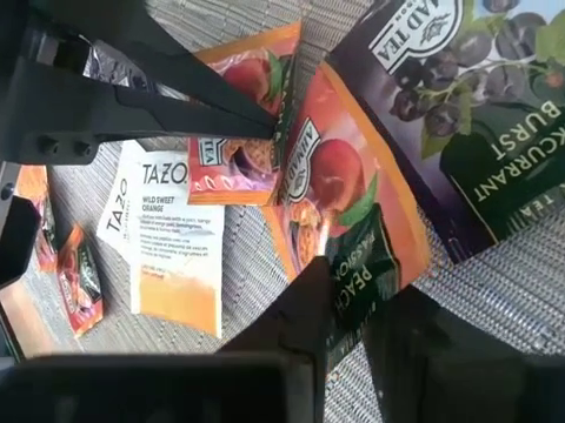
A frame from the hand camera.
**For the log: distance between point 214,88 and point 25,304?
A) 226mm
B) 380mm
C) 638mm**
B

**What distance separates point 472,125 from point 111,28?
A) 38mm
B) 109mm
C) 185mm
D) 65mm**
B

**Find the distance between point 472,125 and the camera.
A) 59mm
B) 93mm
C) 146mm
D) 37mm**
B

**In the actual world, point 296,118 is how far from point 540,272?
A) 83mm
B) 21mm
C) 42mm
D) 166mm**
A

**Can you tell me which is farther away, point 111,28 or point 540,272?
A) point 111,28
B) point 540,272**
A

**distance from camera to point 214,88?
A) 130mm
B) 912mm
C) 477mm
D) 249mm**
A

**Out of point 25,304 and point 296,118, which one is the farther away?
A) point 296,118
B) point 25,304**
B

